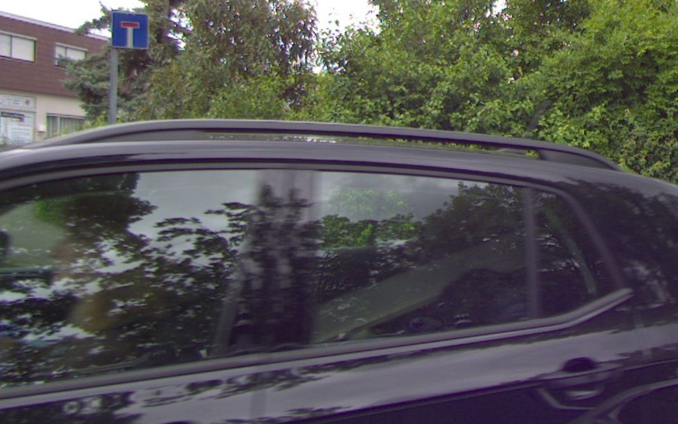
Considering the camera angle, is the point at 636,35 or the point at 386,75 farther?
the point at 386,75

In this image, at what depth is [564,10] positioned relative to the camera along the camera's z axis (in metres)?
8.88

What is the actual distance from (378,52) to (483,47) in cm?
188

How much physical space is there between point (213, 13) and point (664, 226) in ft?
36.6

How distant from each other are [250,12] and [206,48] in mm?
1066

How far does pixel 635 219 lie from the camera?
227cm

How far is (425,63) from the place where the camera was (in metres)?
8.80

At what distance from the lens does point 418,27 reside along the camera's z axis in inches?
383

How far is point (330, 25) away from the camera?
365 inches

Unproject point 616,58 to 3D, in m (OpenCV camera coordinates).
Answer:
(3.29, -1.74, 7.80)

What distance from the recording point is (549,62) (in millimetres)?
8501

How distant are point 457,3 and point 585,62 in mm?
2314

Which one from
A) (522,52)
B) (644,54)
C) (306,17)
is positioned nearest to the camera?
(644,54)

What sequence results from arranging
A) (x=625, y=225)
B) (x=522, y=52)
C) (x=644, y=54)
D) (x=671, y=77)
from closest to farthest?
(x=625, y=225), (x=671, y=77), (x=644, y=54), (x=522, y=52)

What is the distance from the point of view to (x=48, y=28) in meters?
36.2

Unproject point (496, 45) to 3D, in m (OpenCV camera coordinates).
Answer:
(2.22, -2.25, 9.54)

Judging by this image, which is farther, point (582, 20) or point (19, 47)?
point (19, 47)

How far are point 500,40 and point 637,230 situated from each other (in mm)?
7453

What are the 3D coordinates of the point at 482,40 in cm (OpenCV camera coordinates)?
(198, -227, 932)

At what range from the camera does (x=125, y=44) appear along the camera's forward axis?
897cm

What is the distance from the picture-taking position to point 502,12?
9.28 m

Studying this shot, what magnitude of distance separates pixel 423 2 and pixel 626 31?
3.83 meters

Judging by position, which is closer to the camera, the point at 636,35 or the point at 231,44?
the point at 636,35
